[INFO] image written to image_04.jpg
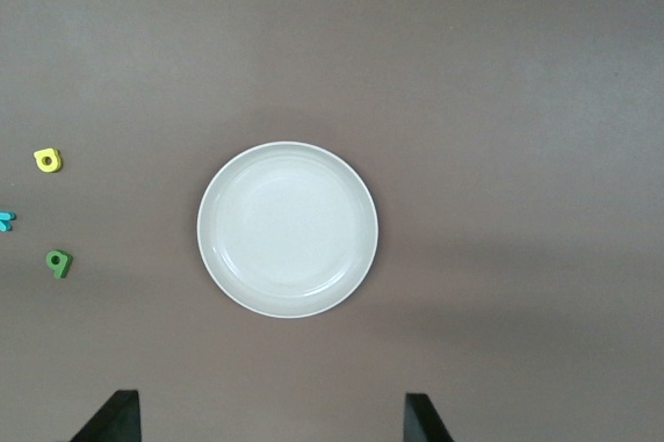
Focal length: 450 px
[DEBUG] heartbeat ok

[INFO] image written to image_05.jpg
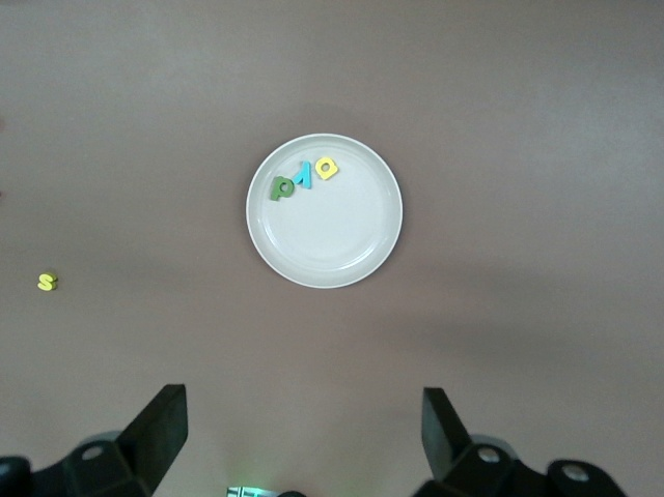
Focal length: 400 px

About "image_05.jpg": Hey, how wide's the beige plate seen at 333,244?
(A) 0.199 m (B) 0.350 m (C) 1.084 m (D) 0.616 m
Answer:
A
